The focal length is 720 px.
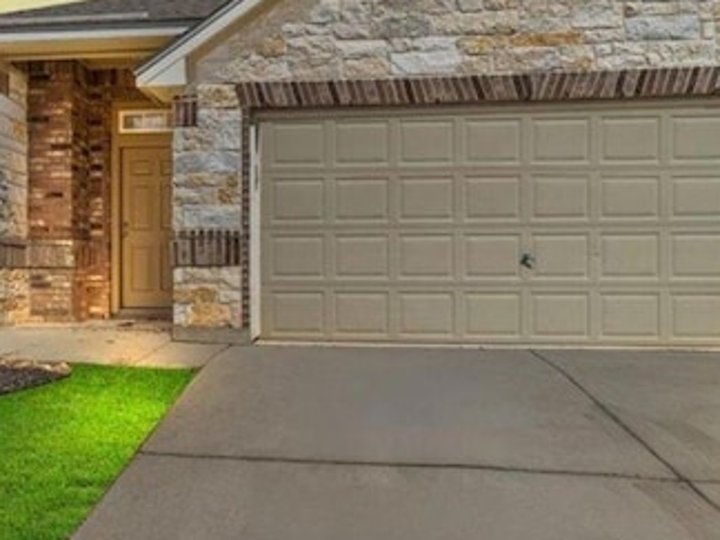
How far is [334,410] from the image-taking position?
19.8 feet

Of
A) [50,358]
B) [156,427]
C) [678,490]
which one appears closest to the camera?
[678,490]

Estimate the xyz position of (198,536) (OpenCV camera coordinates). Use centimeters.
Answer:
(-84, 136, 392)

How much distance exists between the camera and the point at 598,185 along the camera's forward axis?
26.6 feet

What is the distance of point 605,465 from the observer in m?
4.97

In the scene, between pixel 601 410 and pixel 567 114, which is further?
pixel 567 114

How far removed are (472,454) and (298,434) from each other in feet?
4.15

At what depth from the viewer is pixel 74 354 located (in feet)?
26.1

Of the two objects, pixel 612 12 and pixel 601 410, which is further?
pixel 612 12

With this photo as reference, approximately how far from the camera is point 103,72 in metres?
10.4

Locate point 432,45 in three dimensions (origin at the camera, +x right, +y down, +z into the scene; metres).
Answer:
(0.82, -2.57, 7.91)

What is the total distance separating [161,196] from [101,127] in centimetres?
139

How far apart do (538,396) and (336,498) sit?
2638mm

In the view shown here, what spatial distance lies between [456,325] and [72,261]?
5.63 meters

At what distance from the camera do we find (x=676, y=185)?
26.3ft

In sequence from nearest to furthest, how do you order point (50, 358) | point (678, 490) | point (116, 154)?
point (678, 490) → point (50, 358) → point (116, 154)

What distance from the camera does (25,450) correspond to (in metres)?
5.02

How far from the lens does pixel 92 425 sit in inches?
219

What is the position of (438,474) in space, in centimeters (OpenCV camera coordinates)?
(49, 125, 475)

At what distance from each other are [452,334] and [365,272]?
1.22 metres

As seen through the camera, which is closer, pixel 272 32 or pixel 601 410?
pixel 601 410

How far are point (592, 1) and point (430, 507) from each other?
594 cm

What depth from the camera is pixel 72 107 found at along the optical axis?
396 inches
